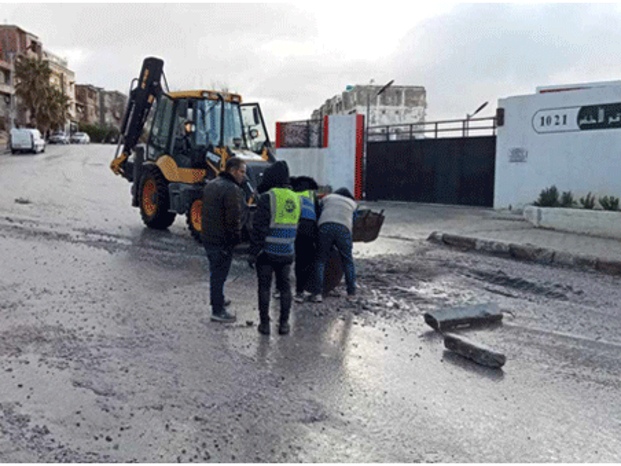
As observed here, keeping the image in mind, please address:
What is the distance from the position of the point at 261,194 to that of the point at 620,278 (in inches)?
248

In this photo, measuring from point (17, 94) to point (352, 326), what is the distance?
63.9 meters

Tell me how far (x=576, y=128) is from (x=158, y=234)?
10.8 metres

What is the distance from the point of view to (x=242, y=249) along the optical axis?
335 inches

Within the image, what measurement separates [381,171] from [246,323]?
15.3m

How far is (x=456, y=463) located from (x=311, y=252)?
384 centimetres

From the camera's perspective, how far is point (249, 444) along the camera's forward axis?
3.69 meters

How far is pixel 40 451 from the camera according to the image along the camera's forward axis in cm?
343

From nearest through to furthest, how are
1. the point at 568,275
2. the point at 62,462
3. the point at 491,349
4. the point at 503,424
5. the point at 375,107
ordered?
the point at 62,462, the point at 503,424, the point at 491,349, the point at 568,275, the point at 375,107

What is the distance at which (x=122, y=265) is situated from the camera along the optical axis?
28.5 feet

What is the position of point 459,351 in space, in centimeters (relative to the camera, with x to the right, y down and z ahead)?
(133, 105, 559)

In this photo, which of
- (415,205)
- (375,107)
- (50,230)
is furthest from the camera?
(375,107)

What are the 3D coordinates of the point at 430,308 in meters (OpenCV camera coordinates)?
(1.39, 0.87, 7.24)

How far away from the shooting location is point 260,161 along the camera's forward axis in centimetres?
1106

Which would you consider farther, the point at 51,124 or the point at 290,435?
the point at 51,124

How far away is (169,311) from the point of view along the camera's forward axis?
6.49m

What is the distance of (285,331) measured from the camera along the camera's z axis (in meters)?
5.96

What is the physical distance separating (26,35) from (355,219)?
80.5 metres

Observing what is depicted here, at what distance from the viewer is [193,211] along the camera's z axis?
1096 centimetres

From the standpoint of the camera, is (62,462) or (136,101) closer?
(62,462)

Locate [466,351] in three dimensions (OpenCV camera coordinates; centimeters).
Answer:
(137, 104, 550)

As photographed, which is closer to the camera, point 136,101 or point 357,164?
point 136,101

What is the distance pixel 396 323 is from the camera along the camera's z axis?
257 inches
